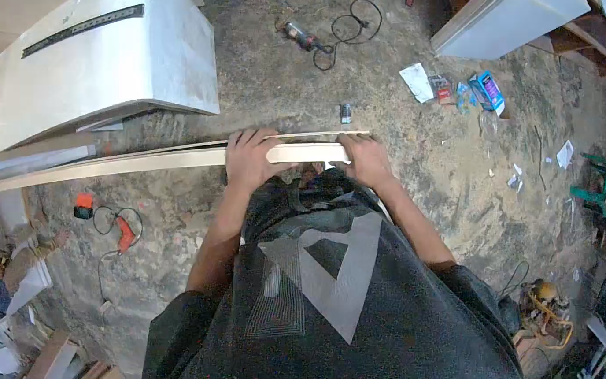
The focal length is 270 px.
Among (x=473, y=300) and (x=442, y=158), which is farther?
(x=442, y=158)

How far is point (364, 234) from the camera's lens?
0.361 m

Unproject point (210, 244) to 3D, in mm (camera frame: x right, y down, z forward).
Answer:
(-152, 90, 427)

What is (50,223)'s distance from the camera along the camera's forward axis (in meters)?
1.356

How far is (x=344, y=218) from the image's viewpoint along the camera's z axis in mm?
411

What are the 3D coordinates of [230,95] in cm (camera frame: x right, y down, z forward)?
(-35.2, -47.8, 127.6)

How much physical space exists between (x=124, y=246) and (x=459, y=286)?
1.764 meters

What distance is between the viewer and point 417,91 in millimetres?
1291

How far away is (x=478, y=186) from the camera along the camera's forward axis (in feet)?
4.549

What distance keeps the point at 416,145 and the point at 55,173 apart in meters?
1.657

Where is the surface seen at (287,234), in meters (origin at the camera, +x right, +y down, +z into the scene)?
(-0.023, 0.066, 0.397)

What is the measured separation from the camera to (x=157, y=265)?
146.0 centimetres

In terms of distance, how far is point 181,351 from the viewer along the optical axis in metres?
0.241

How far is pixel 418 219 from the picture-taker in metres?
0.446

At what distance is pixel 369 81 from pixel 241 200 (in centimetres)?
109.2

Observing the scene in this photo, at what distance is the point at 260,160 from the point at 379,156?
224mm

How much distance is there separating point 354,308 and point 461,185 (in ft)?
4.857

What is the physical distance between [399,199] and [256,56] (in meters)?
1.107

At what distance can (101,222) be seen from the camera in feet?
4.560
